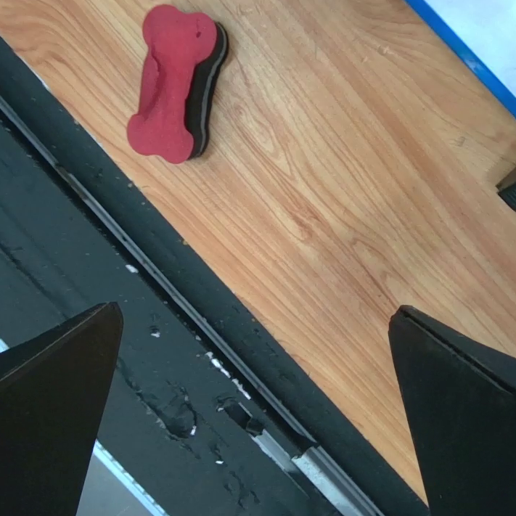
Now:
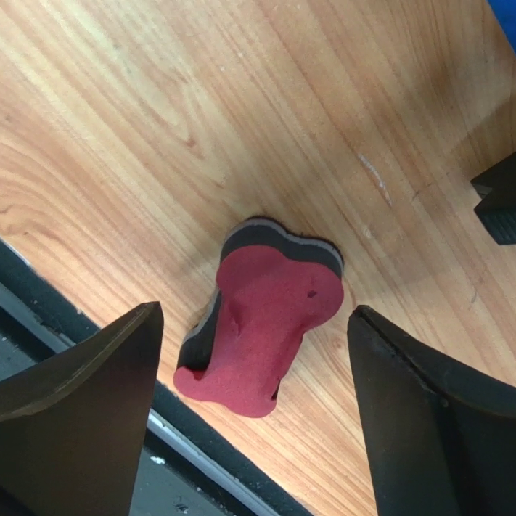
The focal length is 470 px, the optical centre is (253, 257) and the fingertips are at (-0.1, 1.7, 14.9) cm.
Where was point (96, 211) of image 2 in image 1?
[85, 34]
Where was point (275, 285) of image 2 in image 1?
[176, 32]
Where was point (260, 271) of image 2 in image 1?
[166, 23]
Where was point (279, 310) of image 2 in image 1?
[181, 53]
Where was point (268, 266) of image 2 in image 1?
[170, 19]
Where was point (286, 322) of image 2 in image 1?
[187, 62]
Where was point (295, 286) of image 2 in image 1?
[187, 30]
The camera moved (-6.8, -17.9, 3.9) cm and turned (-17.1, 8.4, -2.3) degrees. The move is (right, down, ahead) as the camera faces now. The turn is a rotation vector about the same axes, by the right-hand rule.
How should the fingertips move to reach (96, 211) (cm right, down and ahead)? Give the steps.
Match in image 1: (85, 34)
Lens distortion: small
With the camera's turn undone = (85, 34) rotated by (17.1, -8.4, 2.3) degrees = (-35, -214)
Shift in y = -214 - 211 = -425 px
Pixels from centre = -214 - 257 = -471 px
Depth = (focal length · move down - pixels from centre · move ahead) / shift = (470 · (-17.9) - (-471) · 3.9) / (-425) = (-8413 - (-1836.9)) / (-425) = -6576.1 / (-425) = 15.5 cm
Right of the camera = (x - centre x) · depth / focal length = (96 - 253) · 15.5 / 470 = -5.2 cm
Down from the camera = (y - centre y) · depth / focal length = (211 - 257) · 15.5 / 470 = -1.5 cm
From the fingertips = (right, down, depth) - fingertips = (-5.2, -1.5, 15.5) - (-0.1, 1.7, 14.9) = (-5.1, -3.2, 0.6) cm
If I closed now, would that point be between the fingertips? no
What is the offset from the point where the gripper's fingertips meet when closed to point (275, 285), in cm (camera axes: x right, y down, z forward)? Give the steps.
Match in image 1: (176, 32)
Lens distortion: small
With the camera's turn undone = (176, 32) rotated by (17.1, -8.4, 2.3) degrees = (90, -197)
Shift in y = -197 - 285 = -482 px
Pixels from centre = -197 - 257 = -454 px
Depth = (focal length · move down - pixels from centre · move ahead) / shift = (470 · (-17.9) - (-454) · 3.9) / (-482) = (-8413 - (-1770.6)) / (-482) = -6642.4 / (-482) = 13.8 cm
Right of the camera = (x - centre x) · depth / focal length = (275 - 253) · 13.8 / 470 = 0.6 cm
Down from the camera = (y - centre y) · depth / focal length = (285 - 257) · 13.8 / 470 = 0.8 cm
From the fingertips = (right, down, depth) - fingertips = (0.6, 0.8, 13.8) - (-0.1, 1.7, 14.9) = (0.7, -0.9, -1.1) cm
If I closed now, would that point be between the fingertips? maybe
